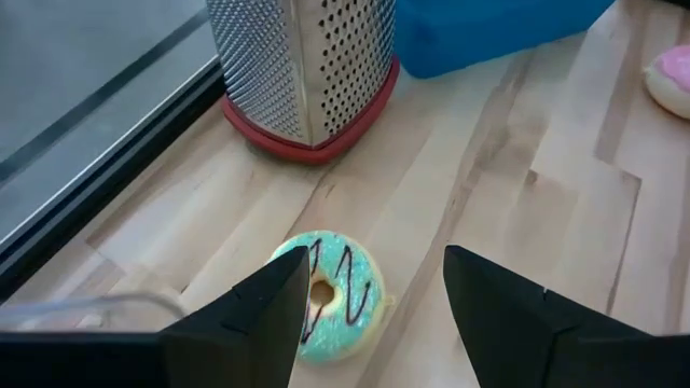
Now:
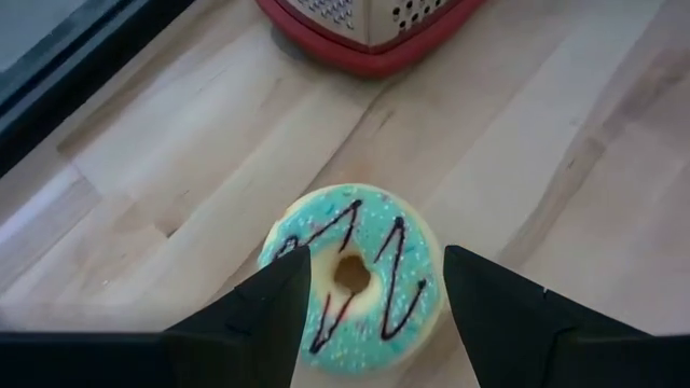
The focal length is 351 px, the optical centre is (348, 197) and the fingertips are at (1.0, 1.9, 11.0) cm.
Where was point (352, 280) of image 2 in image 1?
[321, 297]
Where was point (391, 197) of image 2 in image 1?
[340, 235]
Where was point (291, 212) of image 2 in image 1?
[275, 254]
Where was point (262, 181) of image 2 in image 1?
[248, 243]
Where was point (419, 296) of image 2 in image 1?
[367, 293]
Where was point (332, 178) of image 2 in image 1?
[299, 233]
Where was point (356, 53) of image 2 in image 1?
[304, 151]
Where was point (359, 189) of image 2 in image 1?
[318, 232]
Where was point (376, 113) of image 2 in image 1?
[323, 187]
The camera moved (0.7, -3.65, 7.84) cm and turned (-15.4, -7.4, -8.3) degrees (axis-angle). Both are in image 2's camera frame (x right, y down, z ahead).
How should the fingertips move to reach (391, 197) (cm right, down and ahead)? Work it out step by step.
Same point in image 1: (340, 235)
Lens distortion: small
Without the rotation = (340, 235) rotated by (15.4, 7.4, 8.3) degrees = (387, 142)
Parallax in y = 142 - 197 = -55 px
Pixels from centre = 142 - 197 = -55 px
Depth = (focal length * move down - pixels from centre * move ahead) / parallax = (351 * (-3.65) - (-55) * 7.84) / (-55) = (-1281.15 - (-431.2)) / (-55) = -849.95 / (-55) = 15.5 cm
Right of the camera = (x - centre x) * depth / focal length = (391 - 348) * 15.5 / 351 = 1.9 cm
Down from the camera = (y - centre y) * depth / focal length = (197 - 197) * 15.5 / 351 = 0.0 cm
Offset = (right, down, depth) - fingertips = (1.9, 0.0, 15.5) - (1.0, 1.9, 11.0) = (0.9, -1.9, 4.5) cm
Between the fingers? no
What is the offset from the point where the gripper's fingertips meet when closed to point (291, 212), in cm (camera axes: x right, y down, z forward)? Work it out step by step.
Same point in image 1: (275, 254)
Lens distortion: small
Without the rotation = (275, 254) rotated by (15.4, 7.4, 8.3) degrees = (321, 151)
Parallax in y = 151 - 212 = -61 px
Pixels from centre = 151 - 197 = -46 px
Depth = (focal length * move down - pixels from centre * move ahead) / parallax = (351 * (-3.65) - (-46) * 7.84) / (-61) = (-1281.15 - (-360.64)) / (-61) = -920.51 / (-61) = 15.1 cm
Right of the camera = (x - centre x) * depth / focal length = (291 - 348) * 15.1 / 351 = -2.5 cm
Down from the camera = (y - centre y) * depth / focal length = (212 - 197) * 15.1 / 351 = 0.6 cm
Offset = (right, down, depth) - fingertips = (-2.5, 0.6, 15.1) - (1.0, 1.9, 11.0) = (-3.5, -1.3, 4.1) cm
Between the fingers? no
